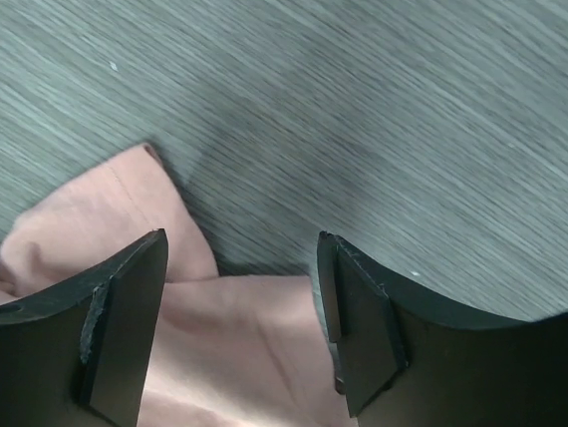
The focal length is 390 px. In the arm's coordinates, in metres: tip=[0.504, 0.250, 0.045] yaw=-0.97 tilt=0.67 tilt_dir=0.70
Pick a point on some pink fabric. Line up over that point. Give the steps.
Pink fabric: pixel (241, 366)
Where the gripper would land: (248, 227)
Offset right in the picture ≈ -0.002 m
Offset up in the picture ≈ -0.063 m
Picture right, in the arm's axes = (cos(yaw), sin(yaw)) = (cos(-0.97), sin(-0.97)) = (0.565, -0.825)
Picture up, in the arm's axes = (-sin(yaw), cos(yaw)) = (0.825, 0.565)
Move = offset right * picture right + offset up * picture up = -0.002 * (0.565, -0.825) + (-0.063) * (0.825, 0.565) = (-0.053, -0.034) m
Target = tip + move = (0.504, 0.250) + (-0.053, -0.034) = (0.451, 0.216) m
Length of the move = sqrt((-0.053)^2 + (-0.034)^2) = 0.063 m
Lined up already (within 0.02 m)? 0.063 >= 0.02, so no
